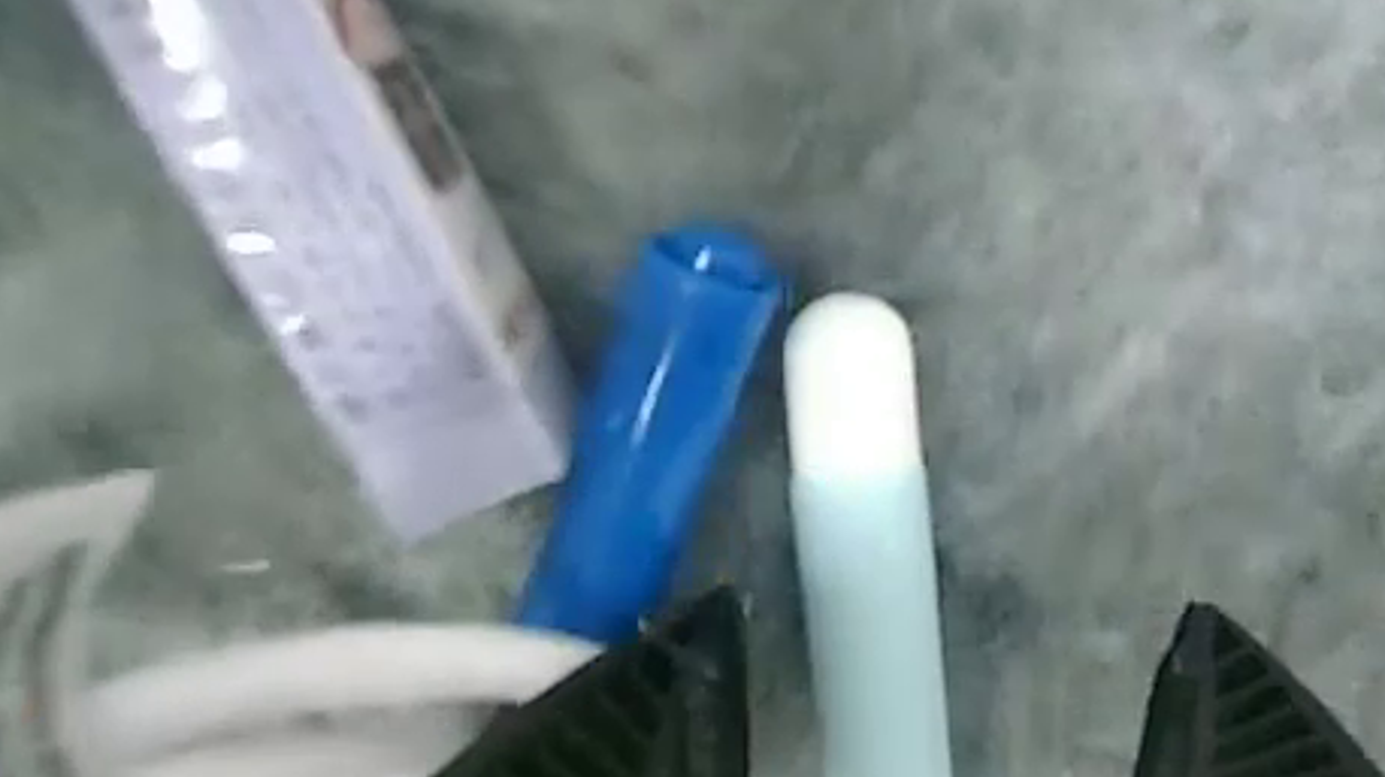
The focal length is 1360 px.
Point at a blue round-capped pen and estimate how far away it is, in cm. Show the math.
Pixel: (642, 436)
Edges: (566, 632), (728, 234)
Span in pixels = √((728 - 566)² + (632 - 234)²) = 430 px
Actual span ≈ 3.7 cm
Depth = focal length · actual span / span in pixels = 1360 · 3.7 / 430 = 11.7 cm
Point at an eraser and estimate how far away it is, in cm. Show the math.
Pixel: (288, 152)
Edges: (177, 180), (411, 51)
Span in pixels = √((411 - 177)² + (180 - 51)²) = 267 px
Actual span ≈ 2.0 cm
Depth = focal length · actual span / span in pixels = 1360 · 2.0 / 267 = 10.2 cm
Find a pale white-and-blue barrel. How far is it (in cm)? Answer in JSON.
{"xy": [863, 572], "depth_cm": 11.9}
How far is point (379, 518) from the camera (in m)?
0.126
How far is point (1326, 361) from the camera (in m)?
0.127
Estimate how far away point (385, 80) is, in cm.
10.3
